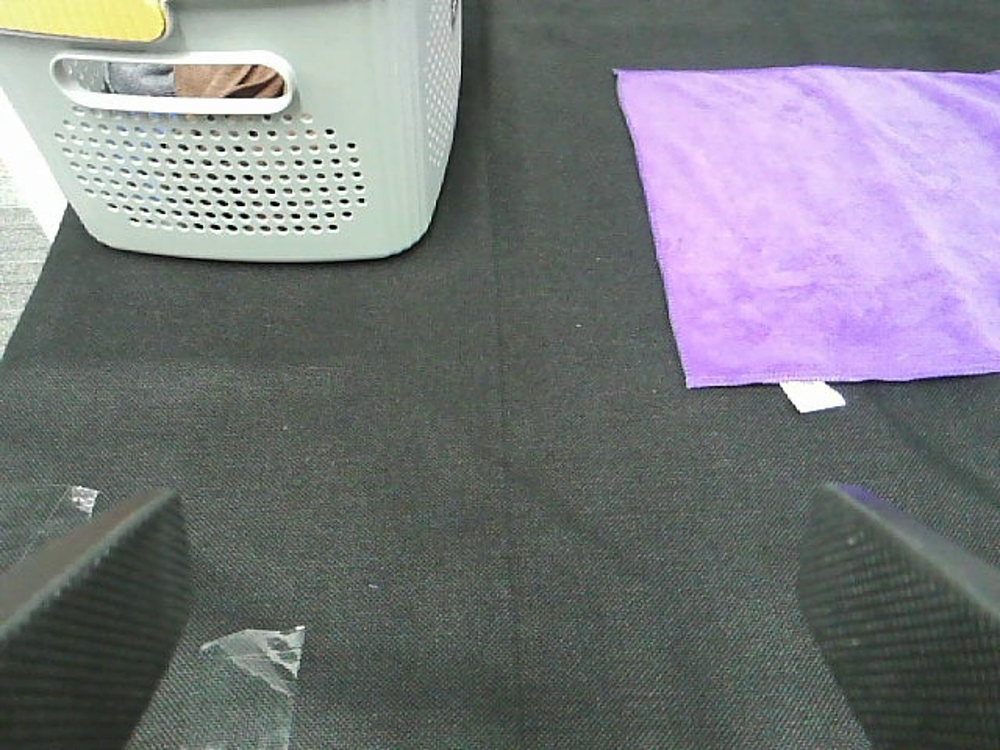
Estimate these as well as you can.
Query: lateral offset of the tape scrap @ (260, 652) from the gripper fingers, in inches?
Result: left by 4.2 inches
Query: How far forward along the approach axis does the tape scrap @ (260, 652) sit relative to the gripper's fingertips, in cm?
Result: 18.3 centimetres
